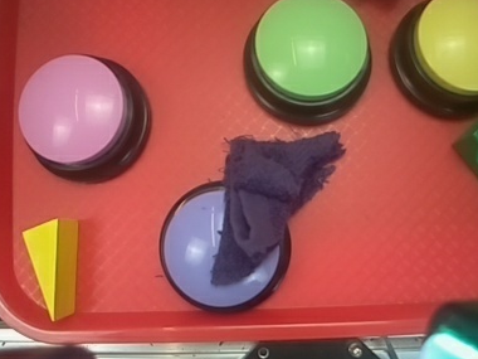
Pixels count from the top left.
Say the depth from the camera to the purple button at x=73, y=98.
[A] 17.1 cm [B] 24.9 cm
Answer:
B
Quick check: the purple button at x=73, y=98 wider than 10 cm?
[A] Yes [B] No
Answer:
B
